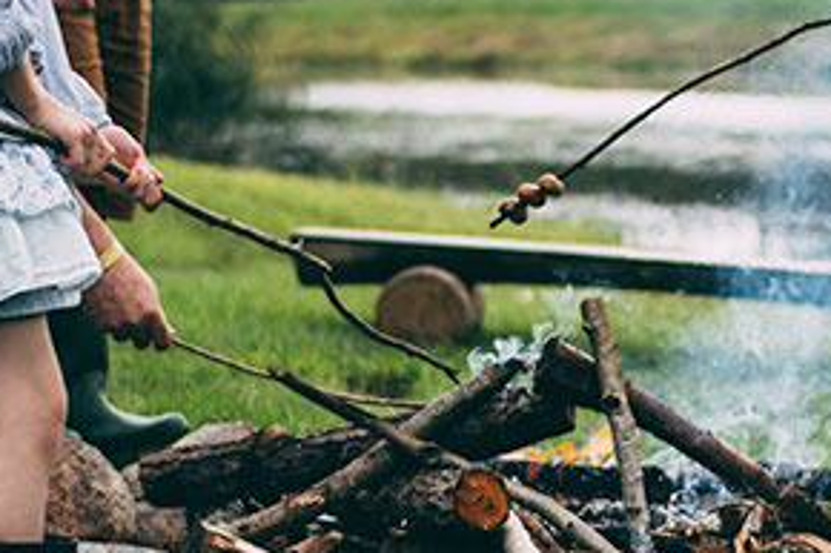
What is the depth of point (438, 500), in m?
3.086
